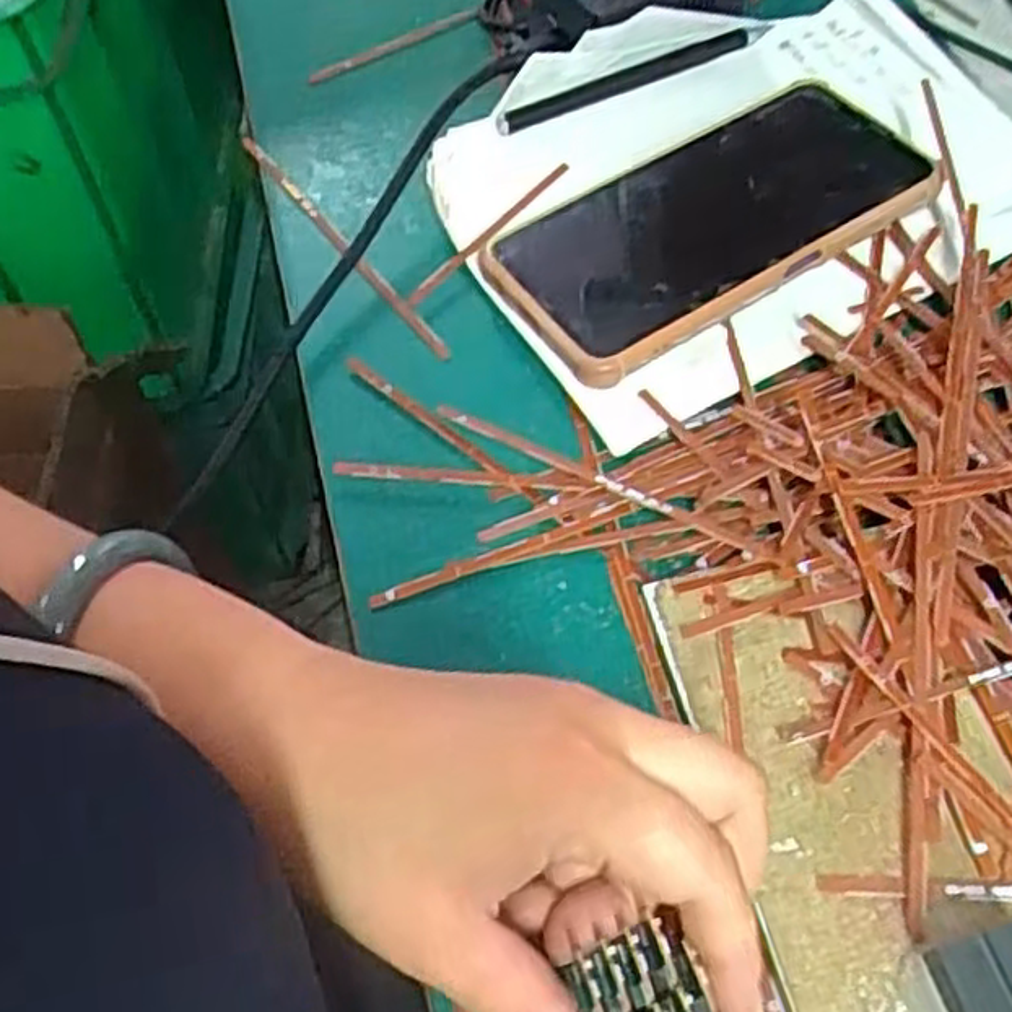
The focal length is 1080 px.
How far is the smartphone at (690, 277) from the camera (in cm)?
39.3
